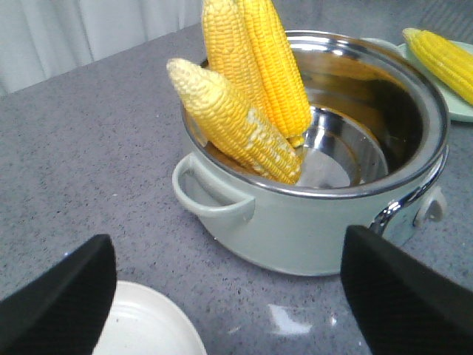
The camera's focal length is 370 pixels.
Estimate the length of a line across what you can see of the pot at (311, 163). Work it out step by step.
True size ~ 24.8 cm
Edges: (213, 237), (425, 79)
Apparent size = sqrt((425 - 213)**2 + (237 - 79)**2) = 264 px
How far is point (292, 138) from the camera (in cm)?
39.1
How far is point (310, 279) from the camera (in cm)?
35.4
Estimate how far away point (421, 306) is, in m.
0.078
